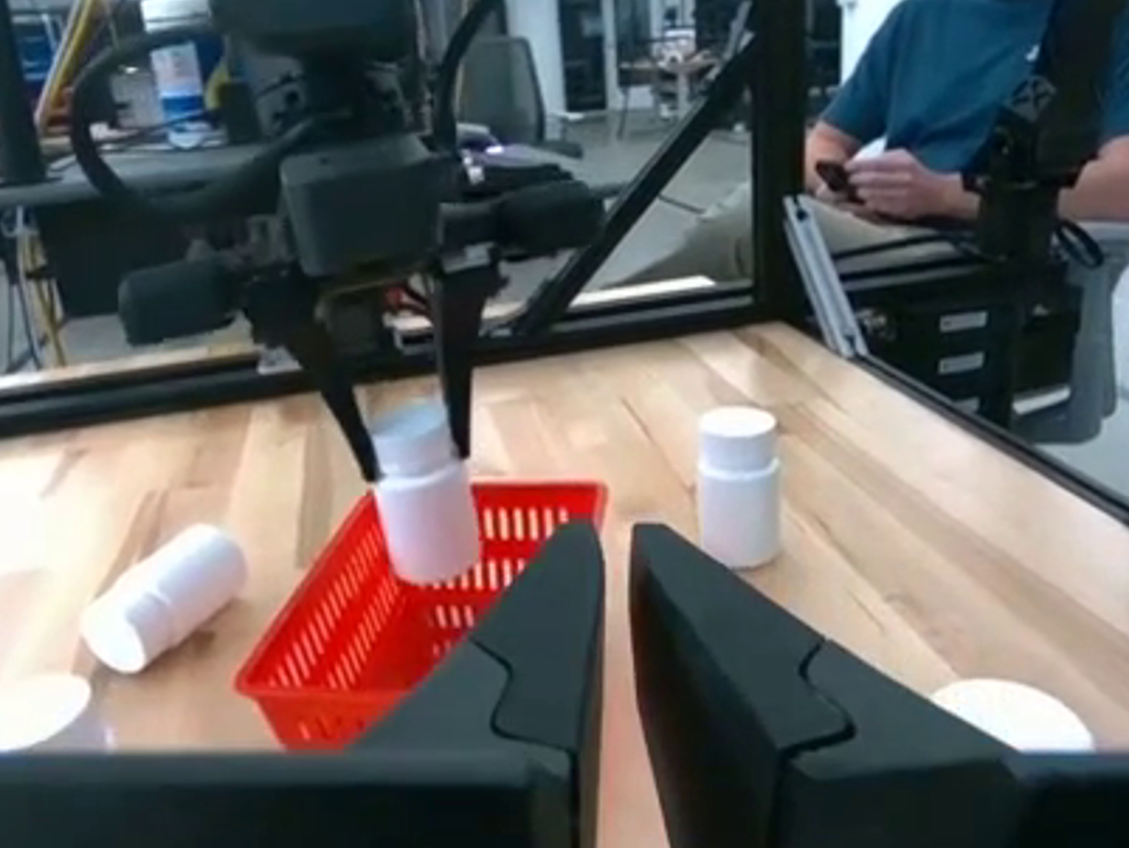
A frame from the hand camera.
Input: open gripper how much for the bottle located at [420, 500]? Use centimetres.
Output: Around 3.7 cm
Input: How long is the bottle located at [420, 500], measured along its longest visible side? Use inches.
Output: Around 2.8 in
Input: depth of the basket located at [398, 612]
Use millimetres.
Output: Around 415 mm
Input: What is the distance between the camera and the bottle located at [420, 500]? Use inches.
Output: Around 14.2 in
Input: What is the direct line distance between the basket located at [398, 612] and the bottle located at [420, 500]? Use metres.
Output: Around 0.081 m
